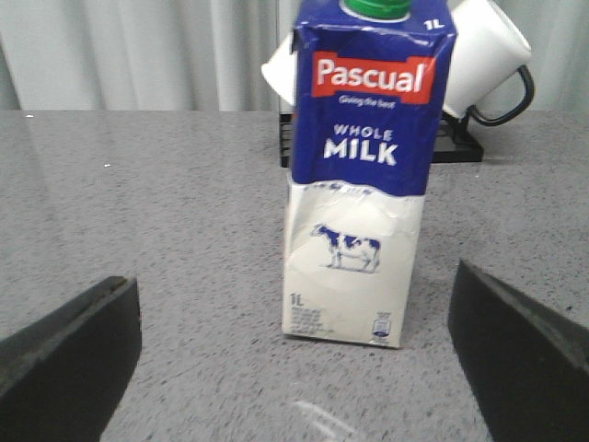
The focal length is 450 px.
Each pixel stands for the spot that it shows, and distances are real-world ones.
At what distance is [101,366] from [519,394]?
73 mm

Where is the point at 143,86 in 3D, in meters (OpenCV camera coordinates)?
(-0.216, -0.162, 0.643)

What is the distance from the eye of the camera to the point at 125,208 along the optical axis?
1.412ft

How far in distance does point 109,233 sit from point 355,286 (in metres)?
0.241

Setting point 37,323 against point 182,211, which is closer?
point 37,323

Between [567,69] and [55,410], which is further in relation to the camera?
[567,69]

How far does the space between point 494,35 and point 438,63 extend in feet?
0.819

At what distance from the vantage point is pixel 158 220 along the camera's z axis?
41.1cm

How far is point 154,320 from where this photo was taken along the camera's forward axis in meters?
0.308

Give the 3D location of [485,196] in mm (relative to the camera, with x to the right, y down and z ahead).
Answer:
(184, -4, 440)

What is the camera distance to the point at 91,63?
2.110ft

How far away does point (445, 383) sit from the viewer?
263 mm

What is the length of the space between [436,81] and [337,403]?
0.583 feet

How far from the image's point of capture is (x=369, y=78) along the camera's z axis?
0.203 m

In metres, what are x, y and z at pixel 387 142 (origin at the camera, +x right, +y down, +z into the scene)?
(0.044, -0.028, 0.214)

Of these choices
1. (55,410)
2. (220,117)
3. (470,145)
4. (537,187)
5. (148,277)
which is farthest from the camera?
(220,117)

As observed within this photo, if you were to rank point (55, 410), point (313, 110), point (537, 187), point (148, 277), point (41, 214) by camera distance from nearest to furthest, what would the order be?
point (55, 410) → point (313, 110) → point (148, 277) → point (41, 214) → point (537, 187)

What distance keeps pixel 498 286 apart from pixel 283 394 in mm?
199

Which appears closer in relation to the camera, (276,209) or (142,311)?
(142,311)

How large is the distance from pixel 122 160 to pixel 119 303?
464 mm

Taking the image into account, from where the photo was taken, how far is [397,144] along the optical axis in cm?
21.3

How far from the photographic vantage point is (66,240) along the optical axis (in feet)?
1.270

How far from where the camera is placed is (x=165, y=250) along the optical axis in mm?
373
